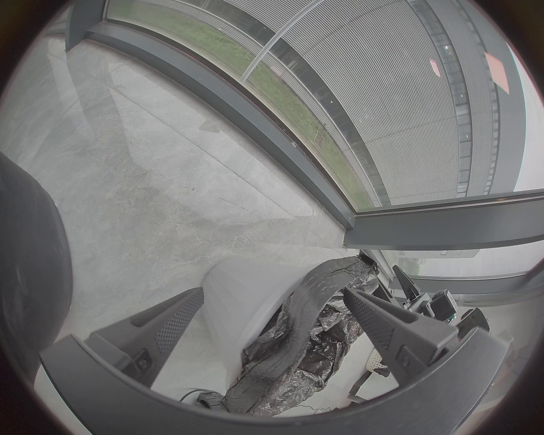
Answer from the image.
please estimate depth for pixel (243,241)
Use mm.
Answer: 362 mm
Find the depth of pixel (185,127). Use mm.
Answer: 284 mm
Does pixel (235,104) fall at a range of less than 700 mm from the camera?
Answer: yes
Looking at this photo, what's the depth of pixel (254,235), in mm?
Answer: 381 mm
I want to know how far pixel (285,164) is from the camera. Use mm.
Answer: 448 mm
